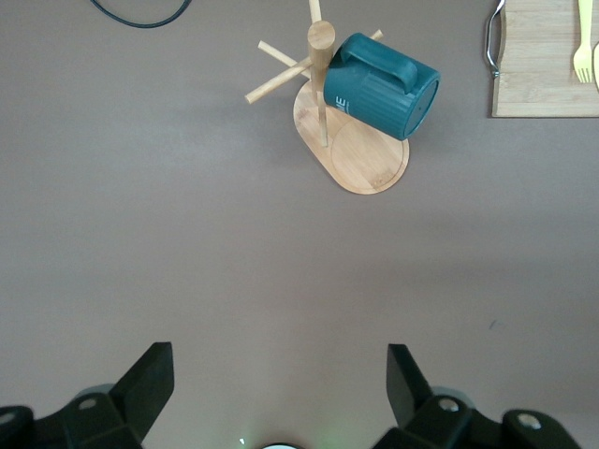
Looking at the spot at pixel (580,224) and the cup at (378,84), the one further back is the spot at pixel (580,224).
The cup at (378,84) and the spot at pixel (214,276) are 44.5 cm apart.
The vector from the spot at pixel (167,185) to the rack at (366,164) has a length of 34.5 cm.
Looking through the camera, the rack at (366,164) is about 60.3 cm away.
